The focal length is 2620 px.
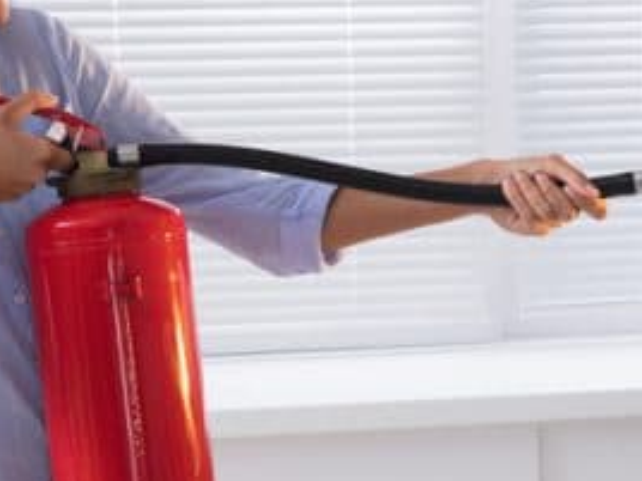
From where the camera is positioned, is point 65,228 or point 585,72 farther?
point 585,72

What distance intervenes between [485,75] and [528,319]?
340 millimetres

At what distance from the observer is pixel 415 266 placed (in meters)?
3.55

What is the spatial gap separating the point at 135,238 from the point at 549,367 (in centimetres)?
141

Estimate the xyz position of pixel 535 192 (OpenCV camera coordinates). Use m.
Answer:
(0.18, -0.04, 2.21)

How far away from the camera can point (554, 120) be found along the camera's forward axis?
3.56 meters

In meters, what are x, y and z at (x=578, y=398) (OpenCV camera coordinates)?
(0.32, 0.20, 3.23)

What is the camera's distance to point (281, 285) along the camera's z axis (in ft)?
11.6

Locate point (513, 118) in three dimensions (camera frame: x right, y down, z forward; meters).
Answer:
(0.26, -0.16, 3.53)

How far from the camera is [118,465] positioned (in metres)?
2.08

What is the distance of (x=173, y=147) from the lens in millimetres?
2101

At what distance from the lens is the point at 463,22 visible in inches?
139

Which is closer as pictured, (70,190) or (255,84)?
(70,190)

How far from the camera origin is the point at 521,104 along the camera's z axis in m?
3.55

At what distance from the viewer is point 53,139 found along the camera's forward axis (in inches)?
82.4

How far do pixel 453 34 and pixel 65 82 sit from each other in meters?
1.27

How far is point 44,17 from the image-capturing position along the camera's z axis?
2327 millimetres

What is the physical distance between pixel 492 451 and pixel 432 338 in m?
0.32

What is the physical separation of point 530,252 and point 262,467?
1.82ft

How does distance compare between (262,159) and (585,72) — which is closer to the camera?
(262,159)

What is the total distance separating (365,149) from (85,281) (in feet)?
4.85
